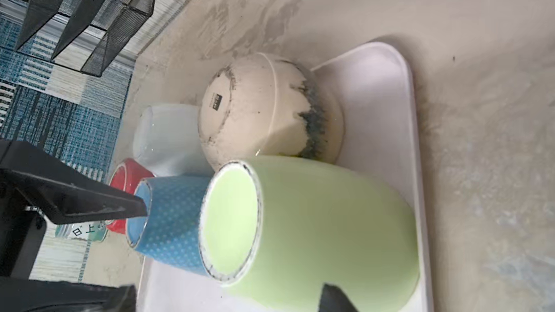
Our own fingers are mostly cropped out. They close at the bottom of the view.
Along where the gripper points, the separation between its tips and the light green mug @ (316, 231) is 6.6cm.
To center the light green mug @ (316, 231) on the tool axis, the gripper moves 4.3cm right and 3.9cm down.
